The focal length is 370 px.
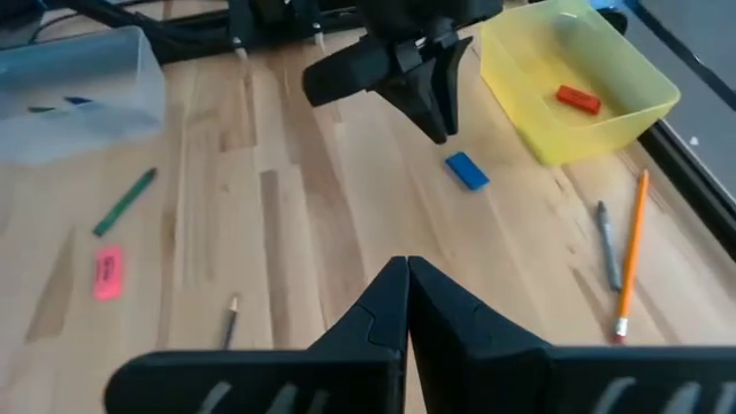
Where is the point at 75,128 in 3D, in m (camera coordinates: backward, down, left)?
(-0.403, -0.086, 0.328)

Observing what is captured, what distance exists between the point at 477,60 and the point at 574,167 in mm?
193

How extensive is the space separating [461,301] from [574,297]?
295 mm

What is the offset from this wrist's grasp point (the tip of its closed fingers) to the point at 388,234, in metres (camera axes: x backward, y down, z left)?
(-0.252, 0.007, -0.002)

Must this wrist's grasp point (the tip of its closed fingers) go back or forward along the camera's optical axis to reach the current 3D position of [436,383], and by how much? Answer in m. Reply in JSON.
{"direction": "back", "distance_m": 0.035}

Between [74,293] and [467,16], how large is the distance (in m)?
0.423

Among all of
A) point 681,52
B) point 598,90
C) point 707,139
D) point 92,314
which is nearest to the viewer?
point 92,314

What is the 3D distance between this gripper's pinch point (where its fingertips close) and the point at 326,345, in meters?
0.054

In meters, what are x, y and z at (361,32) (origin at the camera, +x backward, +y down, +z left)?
(-0.527, -0.247, 0.020)

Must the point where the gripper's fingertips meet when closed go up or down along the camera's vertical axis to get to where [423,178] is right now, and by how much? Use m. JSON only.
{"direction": "up", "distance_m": 0.048}

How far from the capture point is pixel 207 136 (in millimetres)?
439

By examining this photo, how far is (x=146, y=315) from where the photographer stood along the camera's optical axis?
1.081 feet

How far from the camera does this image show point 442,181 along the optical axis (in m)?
0.390

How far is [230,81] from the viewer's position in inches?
19.22

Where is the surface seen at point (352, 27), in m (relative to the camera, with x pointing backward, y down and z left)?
(-0.531, -0.257, 0.033)

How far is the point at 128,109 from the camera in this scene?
0.402 metres

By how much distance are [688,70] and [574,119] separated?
1.834 metres

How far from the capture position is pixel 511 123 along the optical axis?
0.427 meters

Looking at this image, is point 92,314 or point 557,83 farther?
point 557,83

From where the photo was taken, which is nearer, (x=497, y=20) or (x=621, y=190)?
(x=621, y=190)

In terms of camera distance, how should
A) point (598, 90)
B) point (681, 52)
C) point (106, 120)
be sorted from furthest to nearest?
point (681, 52), point (598, 90), point (106, 120)

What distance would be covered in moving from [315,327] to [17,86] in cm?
47.8

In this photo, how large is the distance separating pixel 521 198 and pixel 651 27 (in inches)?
84.89

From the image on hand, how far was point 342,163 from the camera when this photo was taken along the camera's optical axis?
1.339 ft

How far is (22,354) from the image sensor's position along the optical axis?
0.316 metres

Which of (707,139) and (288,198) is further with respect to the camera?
(707,139)

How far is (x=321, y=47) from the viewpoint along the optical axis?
0.514 m
